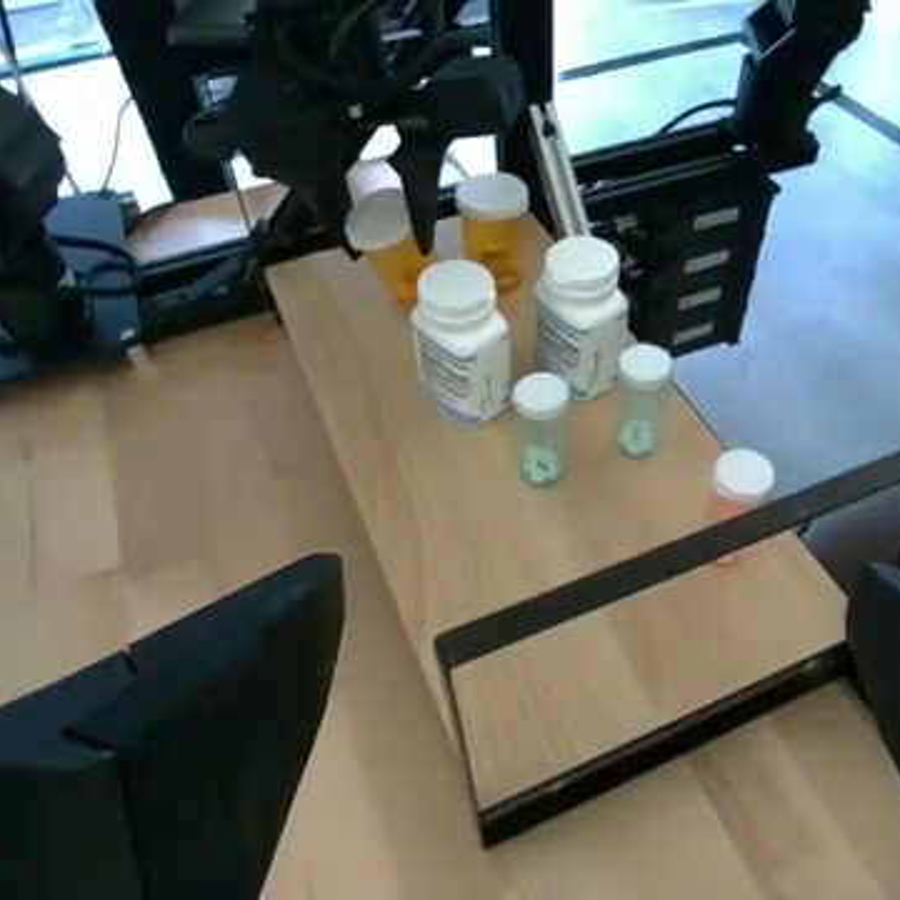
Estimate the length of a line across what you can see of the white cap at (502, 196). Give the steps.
Physical size ≈ 4.5 cm
Opposite edges: (456, 196), (528, 196)
Apparent size = 528 − 456 = 72 px
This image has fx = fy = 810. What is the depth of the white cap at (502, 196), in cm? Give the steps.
Depth = focal length × physical size ÷ apparent size = 810 × 4.5 ÷ 72 = 50.6 cm
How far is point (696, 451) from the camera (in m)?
0.446
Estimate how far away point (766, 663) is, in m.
0.362
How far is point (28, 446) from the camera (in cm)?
52.1
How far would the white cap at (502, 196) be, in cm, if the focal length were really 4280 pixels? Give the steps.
Depth = focal length × physical size ÷ apparent size = 4280 × 4.5 ÷ 72 = 267.5 cm
